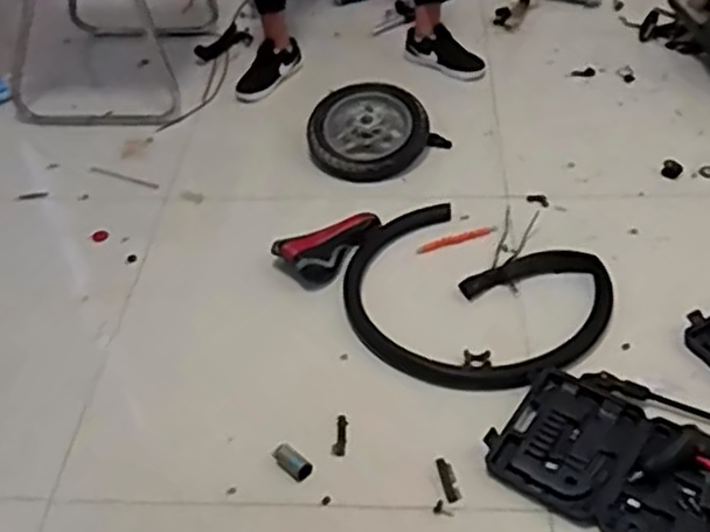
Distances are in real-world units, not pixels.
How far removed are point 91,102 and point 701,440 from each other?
173.0cm

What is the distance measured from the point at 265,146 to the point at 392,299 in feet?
2.18

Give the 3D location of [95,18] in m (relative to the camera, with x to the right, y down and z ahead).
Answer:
(-0.849, -0.810, 2.549)

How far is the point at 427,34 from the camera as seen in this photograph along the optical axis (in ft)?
7.26

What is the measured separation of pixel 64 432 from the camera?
138.2 centimetres

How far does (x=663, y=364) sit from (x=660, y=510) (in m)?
0.31

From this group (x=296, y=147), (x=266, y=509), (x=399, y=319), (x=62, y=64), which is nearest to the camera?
(x=266, y=509)

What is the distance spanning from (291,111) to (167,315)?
751 mm

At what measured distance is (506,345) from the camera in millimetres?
1453

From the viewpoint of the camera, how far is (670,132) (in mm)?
1974

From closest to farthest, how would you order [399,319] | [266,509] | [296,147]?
1. [266,509]
2. [399,319]
3. [296,147]

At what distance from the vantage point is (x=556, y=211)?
5.729 feet

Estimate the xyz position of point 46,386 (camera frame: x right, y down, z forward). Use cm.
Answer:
(-57.9, 22.7, 146.5)

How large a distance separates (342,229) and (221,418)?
513 mm

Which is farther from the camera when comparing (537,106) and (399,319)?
(537,106)

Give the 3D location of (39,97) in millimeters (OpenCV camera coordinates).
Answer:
(-876, -468, 2166)

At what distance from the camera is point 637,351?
142.8 centimetres

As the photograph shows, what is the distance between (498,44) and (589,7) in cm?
37.4

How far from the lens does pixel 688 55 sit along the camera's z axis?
2217 millimetres

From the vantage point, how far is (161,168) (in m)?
1.97

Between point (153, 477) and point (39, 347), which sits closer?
point (153, 477)

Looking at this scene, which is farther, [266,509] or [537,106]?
[537,106]

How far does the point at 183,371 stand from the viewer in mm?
1467
